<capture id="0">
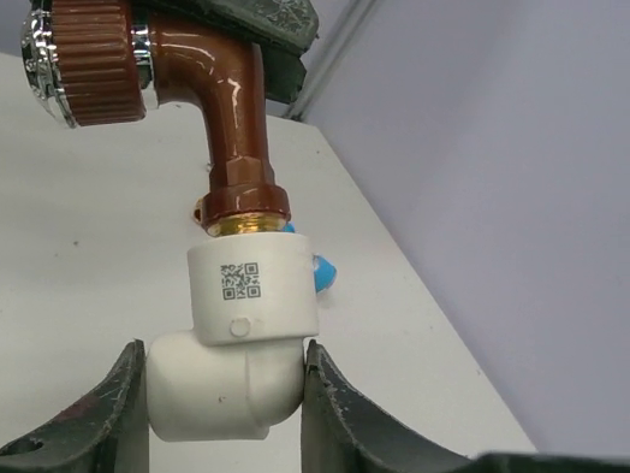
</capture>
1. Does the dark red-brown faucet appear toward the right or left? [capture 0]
left
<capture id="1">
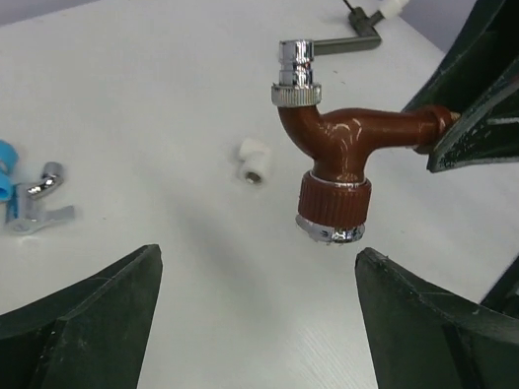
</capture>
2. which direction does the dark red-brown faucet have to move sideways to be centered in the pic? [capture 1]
left
